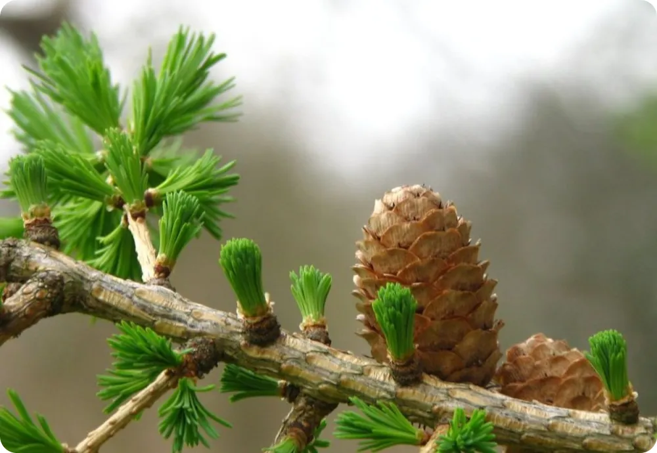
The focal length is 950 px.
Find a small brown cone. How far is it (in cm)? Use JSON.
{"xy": [432, 280], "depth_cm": 15.3}
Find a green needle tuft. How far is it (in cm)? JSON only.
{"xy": [135, 363], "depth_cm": 14.1}
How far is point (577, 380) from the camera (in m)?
0.16
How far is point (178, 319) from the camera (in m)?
0.15
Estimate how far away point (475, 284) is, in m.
0.15
